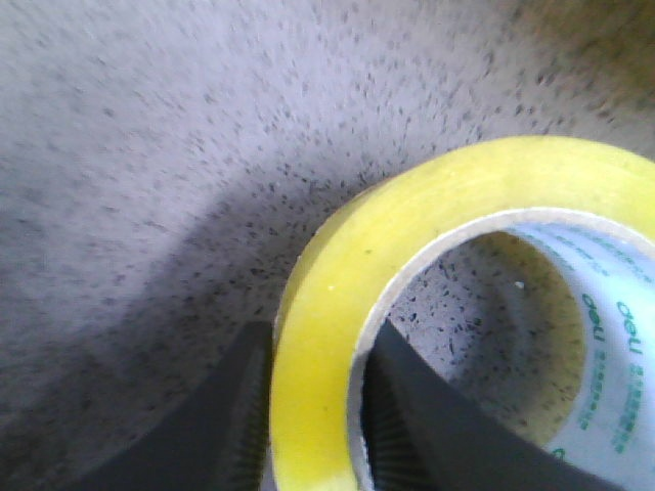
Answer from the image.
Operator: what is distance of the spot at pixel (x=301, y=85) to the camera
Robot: 0.189 m
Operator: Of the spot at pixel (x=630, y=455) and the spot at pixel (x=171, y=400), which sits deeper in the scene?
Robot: The spot at pixel (x=171, y=400)
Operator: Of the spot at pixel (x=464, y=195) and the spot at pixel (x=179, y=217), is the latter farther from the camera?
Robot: Yes
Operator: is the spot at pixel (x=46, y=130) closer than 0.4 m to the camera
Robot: Yes
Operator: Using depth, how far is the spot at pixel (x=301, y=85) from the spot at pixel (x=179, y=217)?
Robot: 0.067 m
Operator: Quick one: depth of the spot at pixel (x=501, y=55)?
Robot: 0.184 m
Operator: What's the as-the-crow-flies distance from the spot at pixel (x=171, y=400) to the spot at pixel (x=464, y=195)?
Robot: 0.134 m
